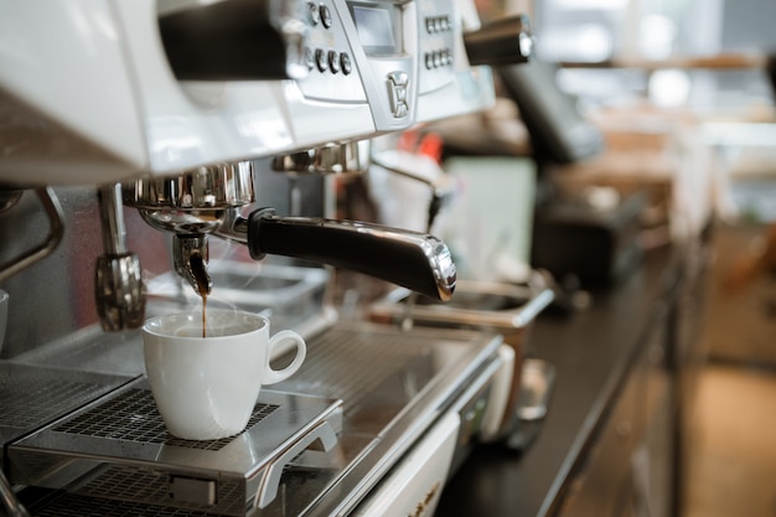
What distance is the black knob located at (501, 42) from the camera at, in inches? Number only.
39.8
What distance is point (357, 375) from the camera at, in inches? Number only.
39.4
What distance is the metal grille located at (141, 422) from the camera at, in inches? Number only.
32.0
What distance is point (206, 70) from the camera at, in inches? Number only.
25.1
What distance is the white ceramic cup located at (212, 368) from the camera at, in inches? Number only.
30.8
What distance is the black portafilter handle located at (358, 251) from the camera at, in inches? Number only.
30.5
